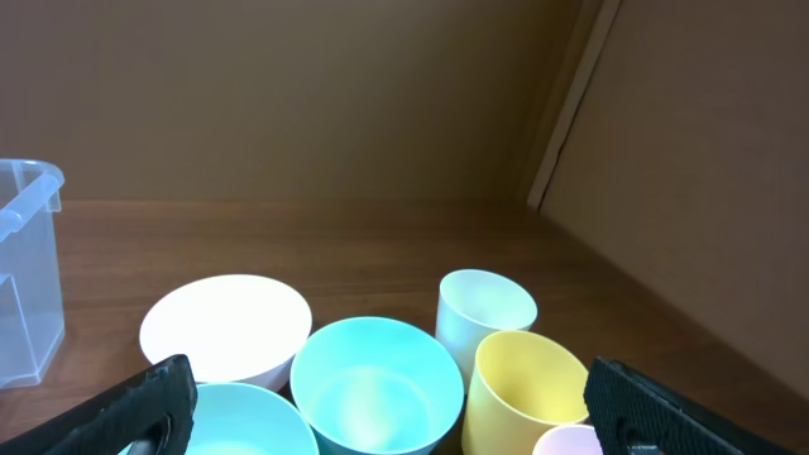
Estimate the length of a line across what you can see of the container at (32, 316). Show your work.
Real span: about 15.9 cm
Opposite edges: (32, 161), (32, 384)
Span in the image = 384 - 161 = 223 px
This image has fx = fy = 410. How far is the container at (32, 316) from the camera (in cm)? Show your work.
Depth = focal length * real span / span in the image = 410 * 15.9 / 223 = 29.2 cm
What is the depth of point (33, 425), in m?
0.263
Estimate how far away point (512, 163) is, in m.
0.750
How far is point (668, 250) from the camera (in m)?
0.543
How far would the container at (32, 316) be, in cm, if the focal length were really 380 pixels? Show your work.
Depth = focal length * real span / span in the image = 380 * 15.9 / 223 = 27.1 cm
